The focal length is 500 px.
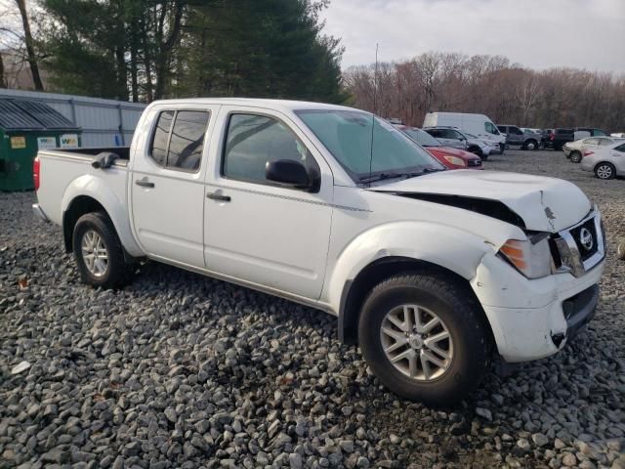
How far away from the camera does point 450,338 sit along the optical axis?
2941 mm

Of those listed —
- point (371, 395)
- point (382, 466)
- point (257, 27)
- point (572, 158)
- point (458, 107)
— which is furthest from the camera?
point (458, 107)

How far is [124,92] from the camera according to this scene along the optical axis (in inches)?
842

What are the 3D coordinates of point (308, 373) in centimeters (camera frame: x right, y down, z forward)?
(-3, 97, 350)

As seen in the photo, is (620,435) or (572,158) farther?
(572,158)

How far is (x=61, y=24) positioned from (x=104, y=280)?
18.0 meters

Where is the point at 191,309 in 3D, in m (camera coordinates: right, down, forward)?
(-1.10, 0.68, 4.55)

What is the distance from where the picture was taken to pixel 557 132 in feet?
130

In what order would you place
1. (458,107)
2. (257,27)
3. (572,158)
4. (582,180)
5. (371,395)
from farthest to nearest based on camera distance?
(458,107) > (572,158) > (257,27) > (582,180) > (371,395)

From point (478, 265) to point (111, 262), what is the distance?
11.6 feet

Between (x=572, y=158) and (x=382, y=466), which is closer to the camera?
(x=382, y=466)

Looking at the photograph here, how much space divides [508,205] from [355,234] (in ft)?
3.13

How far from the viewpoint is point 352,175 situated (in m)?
3.43

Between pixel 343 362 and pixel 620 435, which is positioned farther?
pixel 343 362

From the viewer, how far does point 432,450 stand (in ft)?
9.12

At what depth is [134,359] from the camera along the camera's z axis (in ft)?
12.2

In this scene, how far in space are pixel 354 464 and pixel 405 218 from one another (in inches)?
56.8

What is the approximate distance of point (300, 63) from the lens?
82.8 ft

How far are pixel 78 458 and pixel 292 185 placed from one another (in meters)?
2.08

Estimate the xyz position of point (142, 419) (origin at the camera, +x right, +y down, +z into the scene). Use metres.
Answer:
(-1.01, 1.10, 2.96)

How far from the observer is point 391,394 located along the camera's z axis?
10.8 ft

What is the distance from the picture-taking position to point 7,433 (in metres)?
2.86

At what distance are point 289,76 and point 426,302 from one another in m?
24.3
